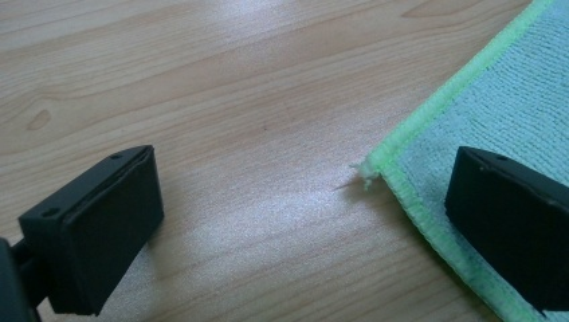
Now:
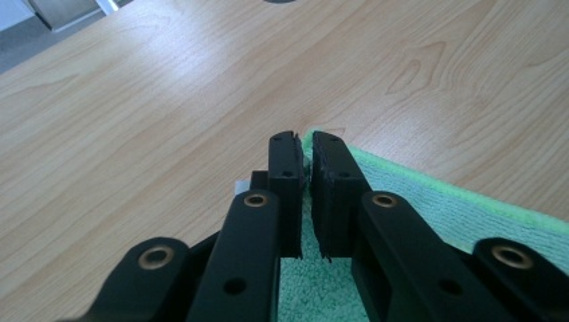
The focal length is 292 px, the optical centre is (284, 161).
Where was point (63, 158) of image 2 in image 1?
out of view
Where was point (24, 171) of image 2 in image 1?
out of view
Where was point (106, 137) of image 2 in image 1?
out of view
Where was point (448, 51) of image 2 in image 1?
out of view
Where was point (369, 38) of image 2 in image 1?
out of view
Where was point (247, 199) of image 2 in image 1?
on the gripper
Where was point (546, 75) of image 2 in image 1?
out of view
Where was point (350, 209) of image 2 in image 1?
on the gripper
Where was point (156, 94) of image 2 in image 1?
out of view
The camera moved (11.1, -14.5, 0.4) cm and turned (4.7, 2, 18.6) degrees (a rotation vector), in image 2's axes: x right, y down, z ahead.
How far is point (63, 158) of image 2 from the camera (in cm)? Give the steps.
In image 1: out of view, so can't triangulate
Estimated depth ≈ 18.1 cm
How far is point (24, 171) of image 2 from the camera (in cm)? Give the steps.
In image 1: out of view, so can't triangulate
Estimated depth ≈ 17.9 cm
